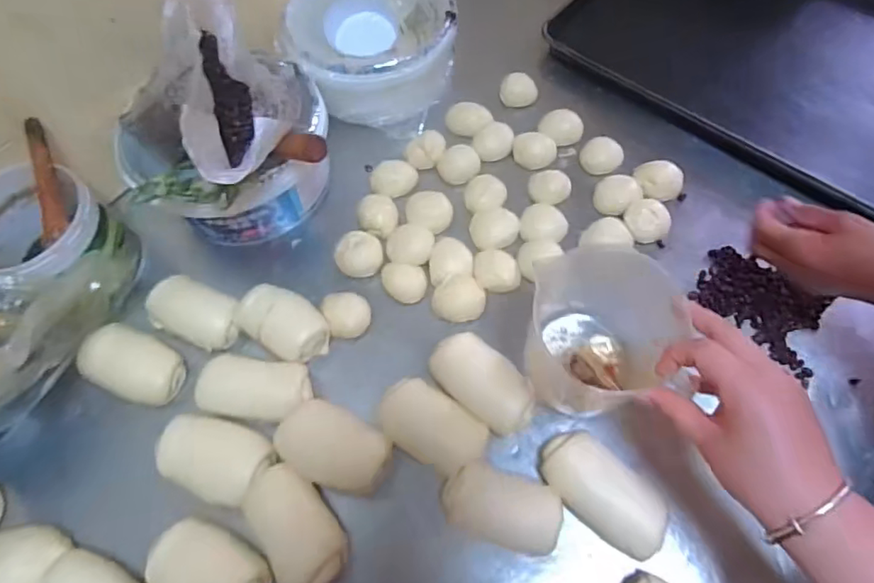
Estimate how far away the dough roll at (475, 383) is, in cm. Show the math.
Edges: (438, 344), (530, 421)
Actual span ≈ 11.1 cm
Span in pixels = √((530 - 438)² + (421 - 344)²) = 120 px
Focal length ≈ 560 px
Distance from the camera = focal length · actual span / span in pixels = 560 · 11.1 / 120 = 51.8 cm
